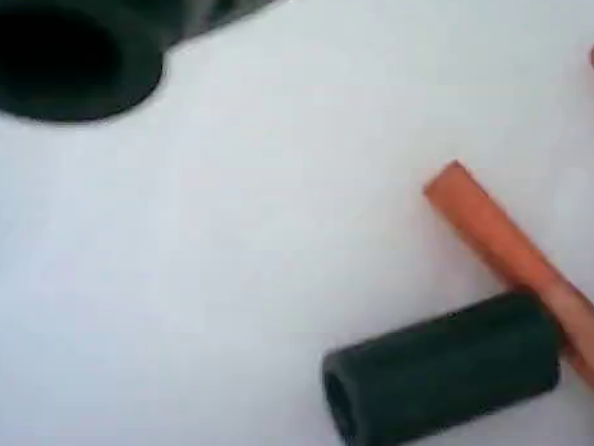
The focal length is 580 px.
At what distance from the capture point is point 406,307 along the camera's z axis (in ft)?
0.784

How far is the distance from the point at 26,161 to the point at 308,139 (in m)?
0.114

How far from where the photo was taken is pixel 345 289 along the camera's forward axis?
240 millimetres

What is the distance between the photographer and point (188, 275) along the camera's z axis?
0.244 metres

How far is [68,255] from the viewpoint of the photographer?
0.806 ft

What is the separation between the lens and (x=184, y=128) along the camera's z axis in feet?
0.761

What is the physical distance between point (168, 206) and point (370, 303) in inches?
3.59

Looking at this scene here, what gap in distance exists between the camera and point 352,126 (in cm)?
22.7

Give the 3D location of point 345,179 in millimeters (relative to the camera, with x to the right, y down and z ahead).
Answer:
(19, -17, 231)

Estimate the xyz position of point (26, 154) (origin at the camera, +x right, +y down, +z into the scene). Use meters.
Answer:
(-0.108, -0.028, 0.239)

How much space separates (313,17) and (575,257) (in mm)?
139

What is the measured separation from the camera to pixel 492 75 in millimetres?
219

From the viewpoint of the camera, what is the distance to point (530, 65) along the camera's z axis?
217 mm

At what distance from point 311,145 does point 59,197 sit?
0.104 meters
